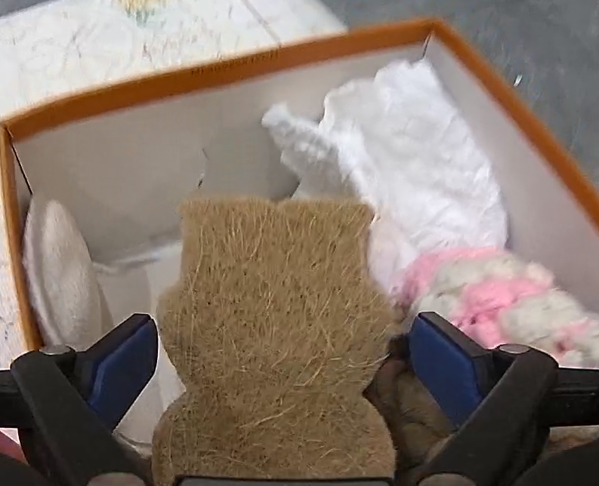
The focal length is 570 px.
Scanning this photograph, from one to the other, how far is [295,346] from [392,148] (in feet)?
0.431

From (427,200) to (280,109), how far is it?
0.082 m

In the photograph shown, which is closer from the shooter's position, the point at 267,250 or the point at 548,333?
the point at 548,333

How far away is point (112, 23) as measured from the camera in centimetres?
40.6

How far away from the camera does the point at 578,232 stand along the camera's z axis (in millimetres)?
226

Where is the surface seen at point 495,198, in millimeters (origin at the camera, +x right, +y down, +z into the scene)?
(96, -20, 265)

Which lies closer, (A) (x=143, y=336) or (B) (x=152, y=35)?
(A) (x=143, y=336)

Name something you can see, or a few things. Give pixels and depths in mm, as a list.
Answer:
- orange box [520, 112]: 236 mm

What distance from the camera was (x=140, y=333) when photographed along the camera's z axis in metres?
0.128

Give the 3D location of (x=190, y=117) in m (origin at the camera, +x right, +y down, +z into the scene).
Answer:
(-0.048, -0.055, 0.241)

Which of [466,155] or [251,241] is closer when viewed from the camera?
[251,241]

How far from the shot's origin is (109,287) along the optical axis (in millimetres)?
286

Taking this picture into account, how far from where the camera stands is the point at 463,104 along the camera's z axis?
269mm

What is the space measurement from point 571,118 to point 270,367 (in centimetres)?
102.7

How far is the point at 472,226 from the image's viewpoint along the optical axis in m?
0.264

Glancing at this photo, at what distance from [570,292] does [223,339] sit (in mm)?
164

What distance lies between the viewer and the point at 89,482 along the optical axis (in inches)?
2.49

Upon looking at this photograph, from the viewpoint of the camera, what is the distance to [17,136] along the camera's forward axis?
202 mm
